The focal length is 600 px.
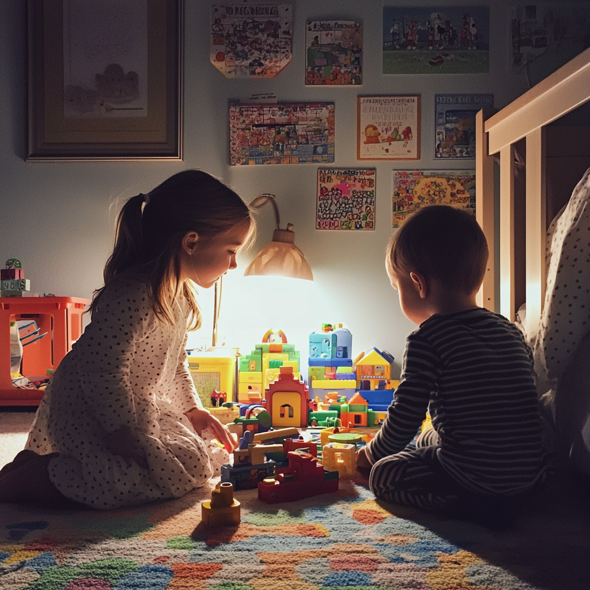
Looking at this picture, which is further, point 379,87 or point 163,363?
point 379,87

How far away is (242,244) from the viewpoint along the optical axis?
1.20m

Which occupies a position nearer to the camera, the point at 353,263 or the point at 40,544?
the point at 40,544

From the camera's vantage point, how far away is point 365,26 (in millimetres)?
2107

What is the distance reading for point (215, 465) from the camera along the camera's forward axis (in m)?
1.19

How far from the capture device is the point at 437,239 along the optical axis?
967 millimetres

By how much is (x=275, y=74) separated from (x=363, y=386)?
44.5 inches

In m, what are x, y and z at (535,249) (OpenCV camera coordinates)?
(0.49, -0.09, 1.23)

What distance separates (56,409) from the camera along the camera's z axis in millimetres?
1054

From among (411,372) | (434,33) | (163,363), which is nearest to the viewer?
(411,372)

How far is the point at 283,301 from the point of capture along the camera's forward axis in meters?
2.13

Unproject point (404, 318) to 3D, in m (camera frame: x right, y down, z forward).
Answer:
(0.38, 0.08, 2.11)

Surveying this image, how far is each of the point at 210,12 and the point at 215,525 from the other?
184 centimetres

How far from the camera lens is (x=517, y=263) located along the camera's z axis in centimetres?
141

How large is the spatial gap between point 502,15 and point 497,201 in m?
0.65

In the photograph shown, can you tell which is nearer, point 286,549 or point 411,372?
point 286,549

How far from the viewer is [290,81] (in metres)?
2.12

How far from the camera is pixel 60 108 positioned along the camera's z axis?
212cm

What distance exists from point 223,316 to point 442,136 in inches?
39.2

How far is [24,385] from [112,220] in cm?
64

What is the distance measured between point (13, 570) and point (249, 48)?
1850 mm

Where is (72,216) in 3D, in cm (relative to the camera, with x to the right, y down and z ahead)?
(-80, -28, 216)

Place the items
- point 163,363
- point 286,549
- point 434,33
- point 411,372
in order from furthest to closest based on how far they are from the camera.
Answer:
point 434,33 → point 163,363 → point 411,372 → point 286,549
